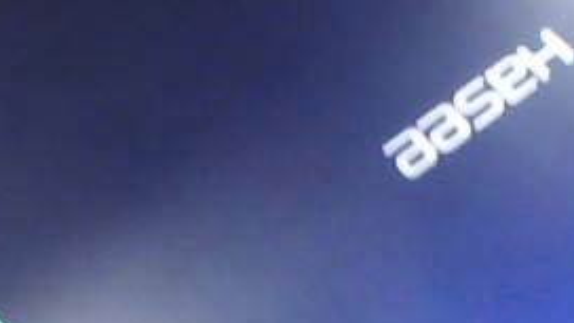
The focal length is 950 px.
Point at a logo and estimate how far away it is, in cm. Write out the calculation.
Position in the image: (509, 79)
Opposite edges: (394, 165), (565, 40)
Size in pixels = sqrt((565 - 394)**2 + (165 - 40)**2) = 212 px
Real size ~ 5.8 cm
Depth = focal length * real size / size in pixels = 950 * 5.8 / 212 = 26.0 cm
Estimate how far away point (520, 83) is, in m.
0.253
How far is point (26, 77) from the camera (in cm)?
25.6
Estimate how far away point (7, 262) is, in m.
0.236
